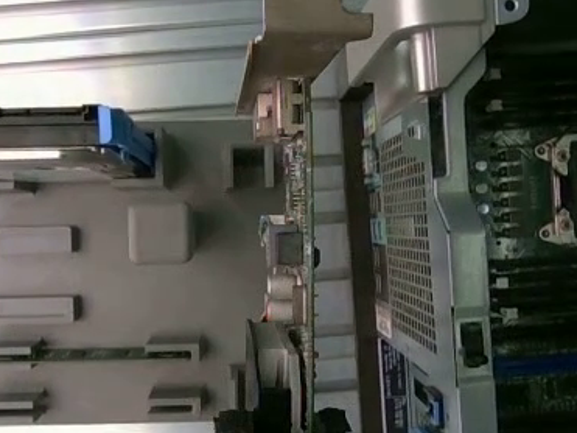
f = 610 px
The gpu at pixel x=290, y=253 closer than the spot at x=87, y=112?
Yes.
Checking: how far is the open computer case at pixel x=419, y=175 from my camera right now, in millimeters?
300
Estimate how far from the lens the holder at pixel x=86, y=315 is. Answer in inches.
16.3
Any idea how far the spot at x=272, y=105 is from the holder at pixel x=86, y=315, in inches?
12.0
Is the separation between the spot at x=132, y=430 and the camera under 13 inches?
No.
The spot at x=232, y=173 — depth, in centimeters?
38.6
